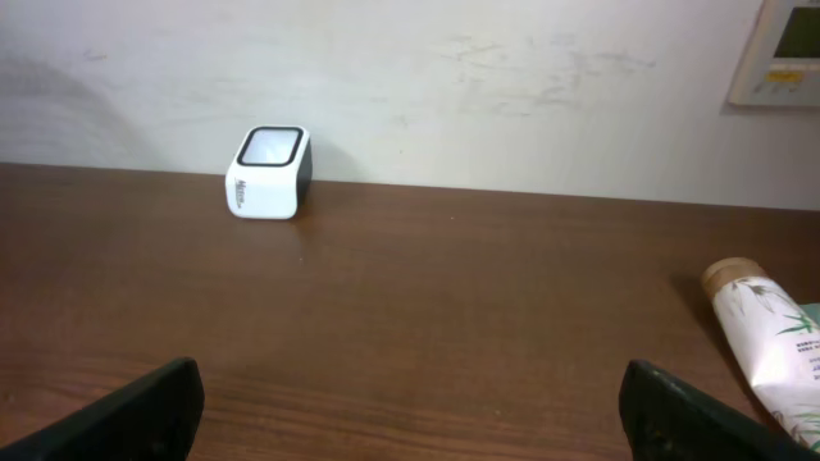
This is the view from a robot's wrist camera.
The forward offset of the white Pantene tube seen at (773, 334) from the gripper's fingertips along the tool axis is 17.8 cm.
Relative to the end effector, the white Pantene tube seen at (773, 334) falls on the right.
